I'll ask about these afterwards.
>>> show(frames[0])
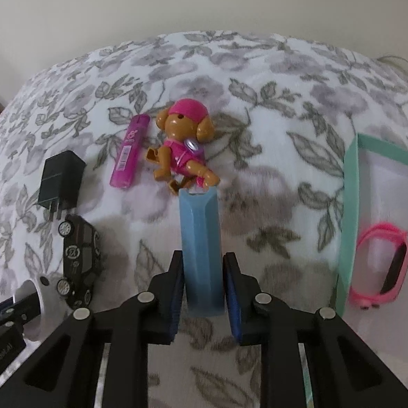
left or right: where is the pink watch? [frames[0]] right
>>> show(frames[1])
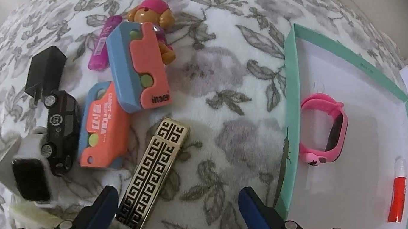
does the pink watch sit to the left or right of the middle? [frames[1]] right
